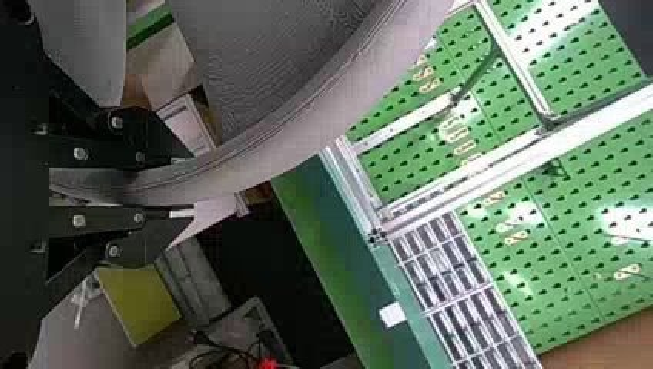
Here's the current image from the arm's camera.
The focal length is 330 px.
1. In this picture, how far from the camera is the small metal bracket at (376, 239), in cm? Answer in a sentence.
Seen from the camera, the small metal bracket at (376, 239) lies at a depth of 36.2 cm.
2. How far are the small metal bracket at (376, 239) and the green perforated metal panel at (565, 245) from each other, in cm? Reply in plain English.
Straight-line distance, the small metal bracket at (376, 239) to the green perforated metal panel at (565, 245): 104.2 cm.
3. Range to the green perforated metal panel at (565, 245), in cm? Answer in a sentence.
The camera sees the green perforated metal panel at (565, 245) at a depth of 108.9 cm.
